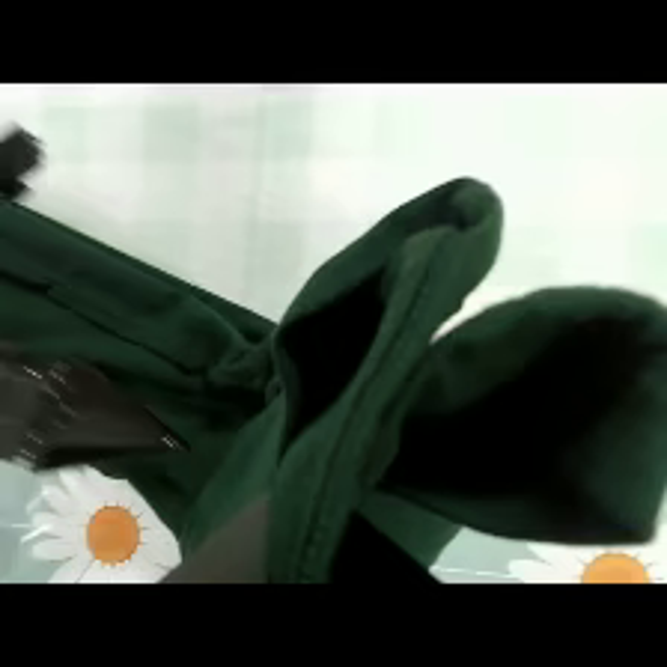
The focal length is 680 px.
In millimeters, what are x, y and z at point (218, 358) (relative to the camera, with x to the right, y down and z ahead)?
(-45, -8, 434)

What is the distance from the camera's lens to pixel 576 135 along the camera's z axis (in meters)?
0.41

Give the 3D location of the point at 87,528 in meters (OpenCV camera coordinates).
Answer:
(-0.135, 0.105, 0.457)

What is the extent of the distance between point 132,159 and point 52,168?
0.196ft

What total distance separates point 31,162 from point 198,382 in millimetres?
201

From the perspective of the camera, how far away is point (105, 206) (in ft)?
1.54

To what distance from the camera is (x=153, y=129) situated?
465mm

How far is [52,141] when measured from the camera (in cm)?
47.9

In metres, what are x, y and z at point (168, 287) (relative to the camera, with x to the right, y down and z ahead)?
(-0.080, -0.056, 0.452)

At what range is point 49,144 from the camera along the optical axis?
479 mm

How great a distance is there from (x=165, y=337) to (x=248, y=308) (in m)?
0.06

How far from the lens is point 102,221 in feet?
1.54

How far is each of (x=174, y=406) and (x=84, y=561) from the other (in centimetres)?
12.1

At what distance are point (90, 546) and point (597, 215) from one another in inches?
15.03

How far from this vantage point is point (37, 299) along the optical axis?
45.6 cm

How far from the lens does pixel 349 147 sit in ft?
1.44

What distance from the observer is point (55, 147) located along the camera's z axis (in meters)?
0.48

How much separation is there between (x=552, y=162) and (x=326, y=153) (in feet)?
0.46
